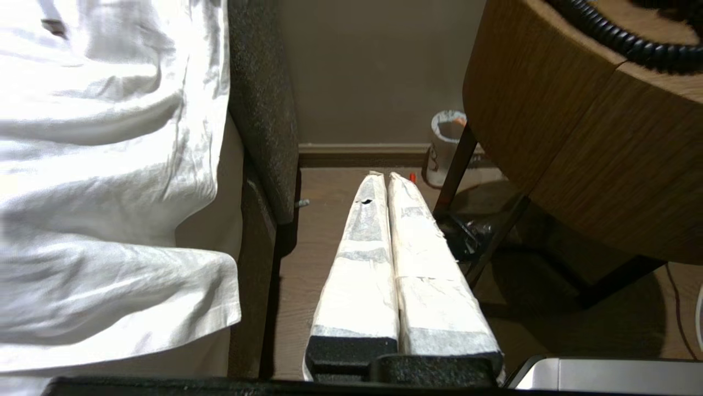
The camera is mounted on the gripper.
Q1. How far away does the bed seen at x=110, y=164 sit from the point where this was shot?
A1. approx. 21.8 cm

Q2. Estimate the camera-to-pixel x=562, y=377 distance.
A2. approx. 46.5 cm

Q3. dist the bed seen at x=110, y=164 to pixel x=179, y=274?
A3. approx. 7.9 cm

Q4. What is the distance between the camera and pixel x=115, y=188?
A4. approx. 21.5 cm

